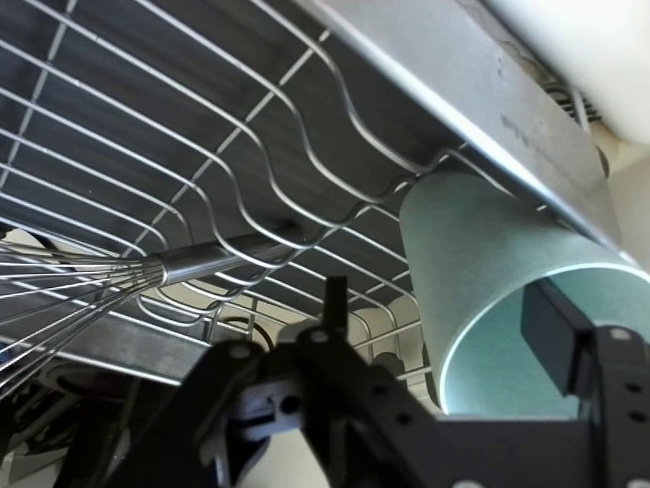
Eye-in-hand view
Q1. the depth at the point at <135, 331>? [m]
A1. About 0.392 metres

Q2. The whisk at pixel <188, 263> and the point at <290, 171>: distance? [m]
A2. About 0.077 metres

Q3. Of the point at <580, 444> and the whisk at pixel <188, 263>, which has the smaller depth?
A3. The point at <580, 444>

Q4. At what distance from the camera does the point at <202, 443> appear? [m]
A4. About 0.088 metres

